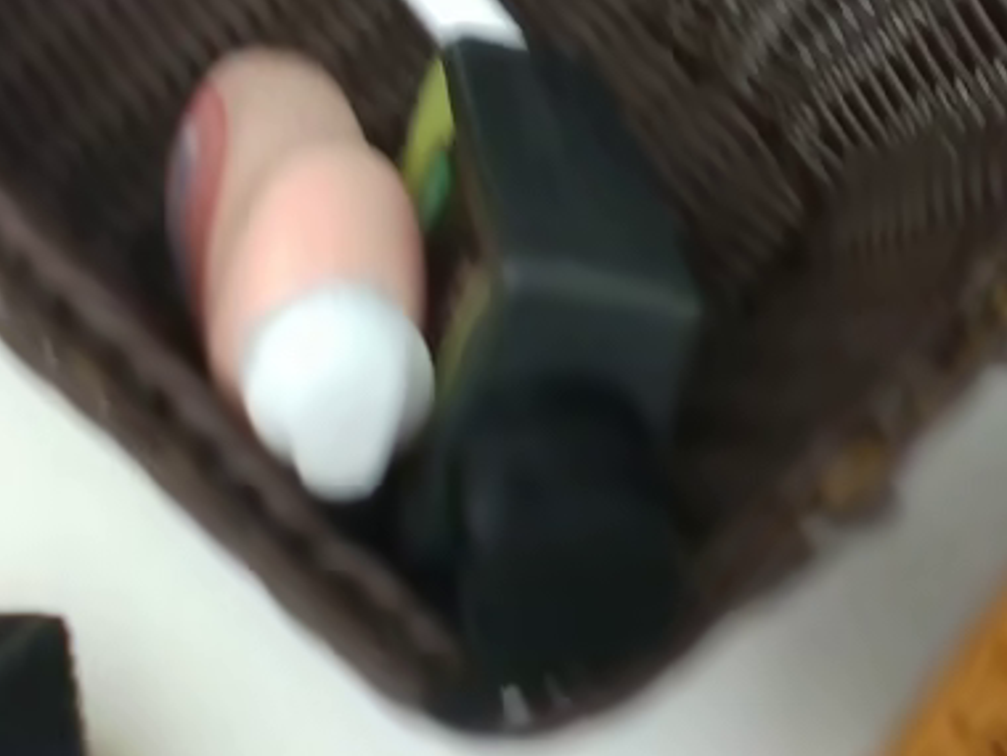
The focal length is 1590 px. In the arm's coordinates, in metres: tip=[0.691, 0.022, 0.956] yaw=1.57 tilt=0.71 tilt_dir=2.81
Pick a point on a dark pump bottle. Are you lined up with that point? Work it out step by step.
Dark pump bottle: at (533, 500)
Going straight down, the gripper lands at: (482, 716)
Gap right in the picture ≈ 0.004 m
Gap up in the picture ≈ 0.029 m
Picture right, in the arm's axes = (cos(yaw), sin(yaw)) = (cos(1.57), sin(1.57)) = (0.001, 1.000)
Picture up, in the arm's axes = (-sin(yaw), cos(yaw)) = (-1.000, 0.001)
Move = gap right * picture right + gap up * picture up = 0.004 * (0.001, 1.000) + 0.029 * (-1.000, 0.001) = (-0.029, 0.004) m
Goal = tip + move = (0.691, 0.022) + (-0.029, 0.004) = (0.662, 0.026) m
Length of the move = sqrt((-0.029)^2 + 0.004^2) = 0.029 m
Lined up (within 0.02 m)? 0.029 >= 0.02, so no
